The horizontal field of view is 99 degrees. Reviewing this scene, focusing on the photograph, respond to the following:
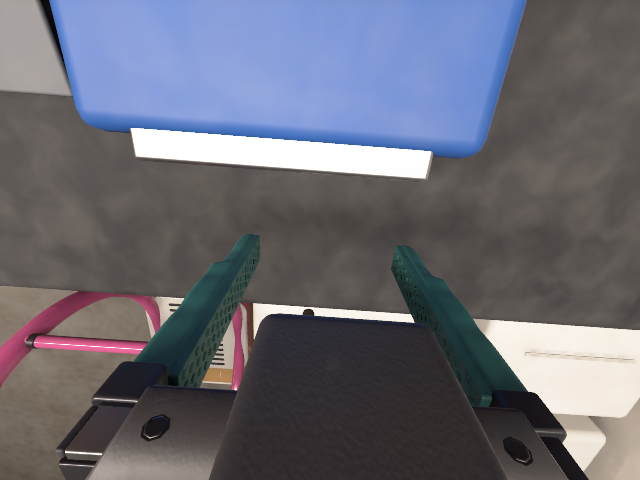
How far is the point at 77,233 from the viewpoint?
0.301m

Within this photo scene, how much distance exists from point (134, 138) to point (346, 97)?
0.125 meters

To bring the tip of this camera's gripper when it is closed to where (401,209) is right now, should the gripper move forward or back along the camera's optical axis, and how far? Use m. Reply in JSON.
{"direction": "forward", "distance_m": 0.116}

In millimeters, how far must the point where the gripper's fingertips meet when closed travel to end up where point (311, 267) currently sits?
147

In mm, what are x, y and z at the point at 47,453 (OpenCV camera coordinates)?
(-1951, 1528, 1971)

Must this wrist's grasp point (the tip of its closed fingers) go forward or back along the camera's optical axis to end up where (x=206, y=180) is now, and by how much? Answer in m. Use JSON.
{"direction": "forward", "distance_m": 0.108}

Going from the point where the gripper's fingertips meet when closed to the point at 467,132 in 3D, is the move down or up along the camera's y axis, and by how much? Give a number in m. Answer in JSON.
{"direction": "up", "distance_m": 0.067}

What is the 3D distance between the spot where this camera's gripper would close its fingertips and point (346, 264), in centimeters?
14.6

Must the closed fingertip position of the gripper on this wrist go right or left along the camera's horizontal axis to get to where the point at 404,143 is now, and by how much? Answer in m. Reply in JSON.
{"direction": "right", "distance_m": 0.044}

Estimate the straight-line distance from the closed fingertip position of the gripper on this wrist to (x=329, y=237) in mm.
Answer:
130

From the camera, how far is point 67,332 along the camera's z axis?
5.023 ft

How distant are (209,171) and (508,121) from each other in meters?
0.285

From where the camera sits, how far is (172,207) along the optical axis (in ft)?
0.945

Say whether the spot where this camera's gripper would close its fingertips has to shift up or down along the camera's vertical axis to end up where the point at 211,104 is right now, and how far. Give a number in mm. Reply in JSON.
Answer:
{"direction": "up", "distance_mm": 81}

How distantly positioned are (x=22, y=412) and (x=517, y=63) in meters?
2.926

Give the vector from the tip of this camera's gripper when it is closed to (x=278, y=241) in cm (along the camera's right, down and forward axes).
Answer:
(-5.0, -0.6, 13.3)

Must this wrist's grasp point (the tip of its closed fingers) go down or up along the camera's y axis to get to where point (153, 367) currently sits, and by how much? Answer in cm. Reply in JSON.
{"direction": "down", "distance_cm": 2.5}

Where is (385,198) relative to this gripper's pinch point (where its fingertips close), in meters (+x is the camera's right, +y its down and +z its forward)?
(0.063, -0.050, 0.112)

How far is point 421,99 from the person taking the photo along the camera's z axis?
14.7cm

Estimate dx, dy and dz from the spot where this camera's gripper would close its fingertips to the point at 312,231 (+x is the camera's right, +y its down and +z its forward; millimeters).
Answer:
(-12, -17, 127)
